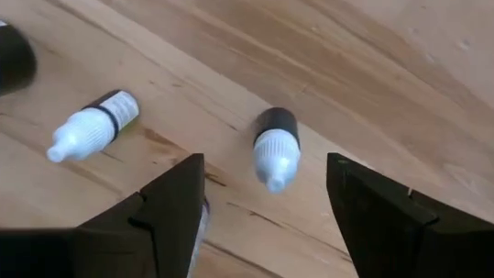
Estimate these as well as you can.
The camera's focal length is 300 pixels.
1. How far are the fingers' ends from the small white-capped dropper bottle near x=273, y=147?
about 7 millimeters
